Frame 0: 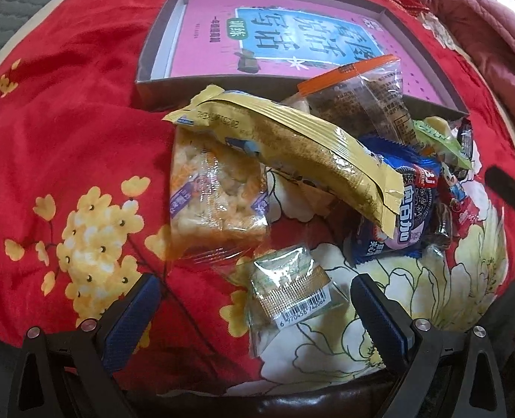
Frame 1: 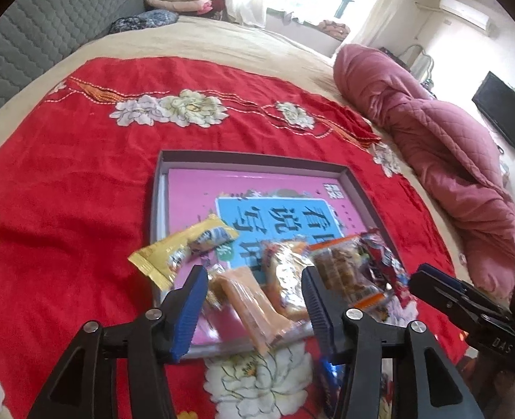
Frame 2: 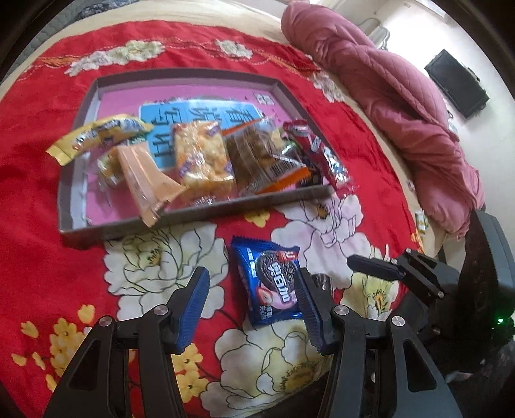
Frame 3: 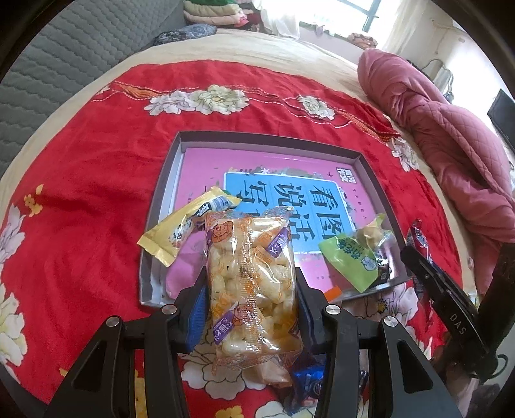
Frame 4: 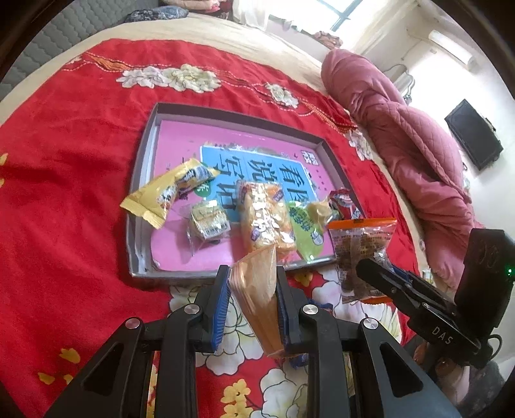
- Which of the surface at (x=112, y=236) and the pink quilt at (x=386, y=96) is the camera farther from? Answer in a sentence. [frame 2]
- Between the pink quilt at (x=386, y=96) and the surface at (x=112, y=236), the one that lies farther from the camera is the pink quilt at (x=386, y=96).
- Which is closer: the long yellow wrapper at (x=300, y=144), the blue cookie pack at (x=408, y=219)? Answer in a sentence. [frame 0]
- Of the long yellow wrapper at (x=300, y=144) and the blue cookie pack at (x=408, y=219), the camera is closer to the long yellow wrapper.
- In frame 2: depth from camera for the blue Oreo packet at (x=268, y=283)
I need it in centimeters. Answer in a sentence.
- The depth of the blue Oreo packet at (x=268, y=283) is 15.0 centimetres.
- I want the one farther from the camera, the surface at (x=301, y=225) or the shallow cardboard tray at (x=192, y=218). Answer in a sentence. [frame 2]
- From the camera's viewpoint, the farther of the surface at (x=301, y=225) and the shallow cardboard tray at (x=192, y=218) is the surface at (x=301, y=225).
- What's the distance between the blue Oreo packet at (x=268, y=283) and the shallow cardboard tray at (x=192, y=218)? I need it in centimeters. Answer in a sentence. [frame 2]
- The distance from the blue Oreo packet at (x=268, y=283) to the shallow cardboard tray at (x=192, y=218) is 7.9 centimetres.
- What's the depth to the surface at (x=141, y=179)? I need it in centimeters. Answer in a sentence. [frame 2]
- Along the camera's viewing axis, the surface at (x=141, y=179) is 11.6 centimetres out.
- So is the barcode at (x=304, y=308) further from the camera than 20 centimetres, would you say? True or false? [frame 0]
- false
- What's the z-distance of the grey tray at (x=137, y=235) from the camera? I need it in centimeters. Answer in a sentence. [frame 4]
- The z-distance from the camera to the grey tray at (x=137, y=235) is 14.7 centimetres.
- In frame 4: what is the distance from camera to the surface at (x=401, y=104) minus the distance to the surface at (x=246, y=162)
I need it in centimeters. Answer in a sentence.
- The surface at (x=401, y=104) is more remote from the camera than the surface at (x=246, y=162) by 24.9 centimetres.
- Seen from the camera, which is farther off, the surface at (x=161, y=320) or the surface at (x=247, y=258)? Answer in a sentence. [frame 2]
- Of the surface at (x=161, y=320) and the surface at (x=247, y=258), the one farther from the camera is the surface at (x=247, y=258).
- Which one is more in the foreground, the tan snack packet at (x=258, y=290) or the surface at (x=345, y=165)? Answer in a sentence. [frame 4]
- Of the tan snack packet at (x=258, y=290) and the surface at (x=345, y=165), the lower depth value goes to the tan snack packet at (x=258, y=290).
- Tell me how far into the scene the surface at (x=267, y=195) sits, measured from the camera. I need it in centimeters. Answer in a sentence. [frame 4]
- In camera coordinates, the surface at (x=267, y=195) has a depth of 20.2 centimetres.
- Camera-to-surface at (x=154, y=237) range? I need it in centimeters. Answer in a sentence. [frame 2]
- The surface at (x=154, y=237) sits 14.6 centimetres from the camera.
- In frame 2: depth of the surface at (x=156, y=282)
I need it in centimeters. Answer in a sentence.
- By my estimate, the surface at (x=156, y=282) is 13.5 centimetres from the camera.
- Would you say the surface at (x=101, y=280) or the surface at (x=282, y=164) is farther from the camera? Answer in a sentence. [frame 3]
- Of the two, the surface at (x=101, y=280) and the surface at (x=282, y=164), the farther is the surface at (x=282, y=164).
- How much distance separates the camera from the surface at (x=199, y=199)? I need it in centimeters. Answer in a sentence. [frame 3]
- The surface at (x=199, y=199) appears at a camera distance of 18.7 centimetres.
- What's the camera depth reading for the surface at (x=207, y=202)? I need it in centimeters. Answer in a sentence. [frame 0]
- Seen from the camera, the surface at (x=207, y=202) lies at a depth of 10.0 centimetres.
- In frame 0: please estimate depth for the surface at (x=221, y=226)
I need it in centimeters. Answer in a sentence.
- From where the picture was taken, the surface at (x=221, y=226) is about 9.8 centimetres away.
